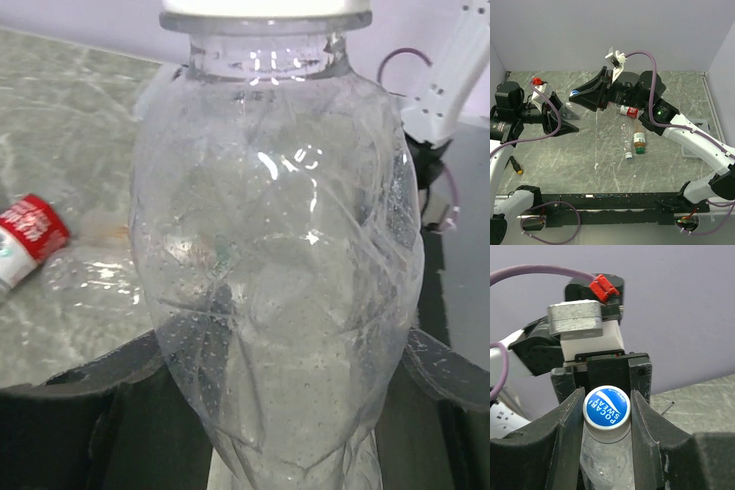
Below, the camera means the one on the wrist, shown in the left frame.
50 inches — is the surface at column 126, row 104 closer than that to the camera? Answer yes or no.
yes
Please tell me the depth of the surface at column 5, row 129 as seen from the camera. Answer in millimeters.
It's roughly 677 millimeters from the lens.
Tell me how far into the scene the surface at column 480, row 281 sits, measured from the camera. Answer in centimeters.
I'd estimate 58.6 centimeters.
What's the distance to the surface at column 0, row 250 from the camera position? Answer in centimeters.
Maybe 49.6 centimeters.
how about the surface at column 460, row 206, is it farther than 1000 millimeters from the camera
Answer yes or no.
no
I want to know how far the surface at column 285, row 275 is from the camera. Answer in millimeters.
It's about 65 millimeters away.
